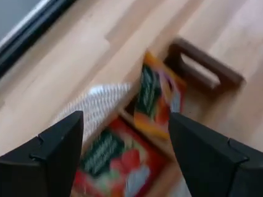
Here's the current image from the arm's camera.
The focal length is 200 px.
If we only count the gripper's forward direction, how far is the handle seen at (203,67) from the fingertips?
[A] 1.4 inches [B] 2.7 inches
[B]
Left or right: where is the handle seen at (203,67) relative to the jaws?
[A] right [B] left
[A]
